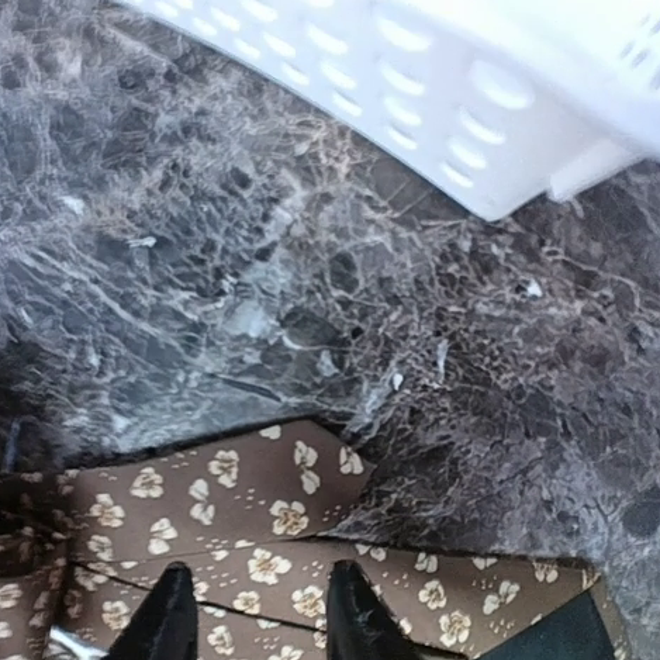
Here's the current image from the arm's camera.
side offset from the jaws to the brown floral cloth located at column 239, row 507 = left by 6 millimeters
